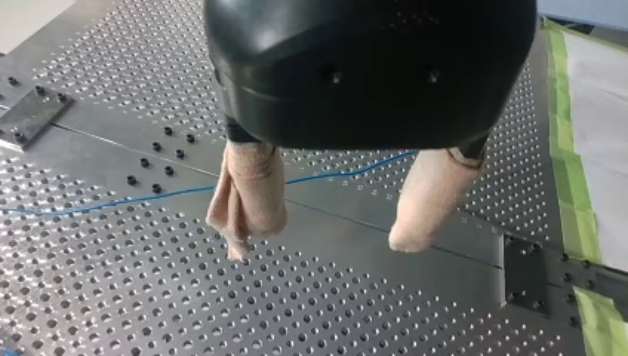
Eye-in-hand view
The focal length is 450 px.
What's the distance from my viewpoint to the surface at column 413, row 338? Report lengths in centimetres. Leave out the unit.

46.3

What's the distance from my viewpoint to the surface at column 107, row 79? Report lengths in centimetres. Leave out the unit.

62.0

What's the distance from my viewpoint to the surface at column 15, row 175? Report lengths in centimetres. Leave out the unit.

49.7

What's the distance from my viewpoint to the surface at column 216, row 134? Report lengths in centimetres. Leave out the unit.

59.4

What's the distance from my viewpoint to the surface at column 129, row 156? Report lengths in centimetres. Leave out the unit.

54.4

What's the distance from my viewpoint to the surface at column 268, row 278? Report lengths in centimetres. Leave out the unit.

47.9

